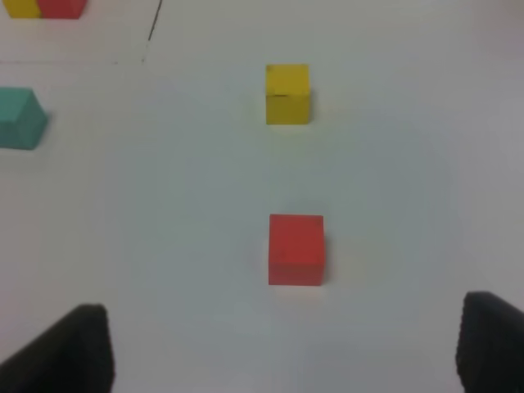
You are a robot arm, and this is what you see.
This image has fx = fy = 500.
What is the distance that the fingertips are from the red cube at (296, 249)? Use centimetres.
=> roughly 23.8cm
Please say if the yellow cube at (286, 93) is on the left or right of the tool.
=> right
Along the gripper's pointing direction, would the yellow cube at (286, 93) lie beyond a 65cm advance?
=> no
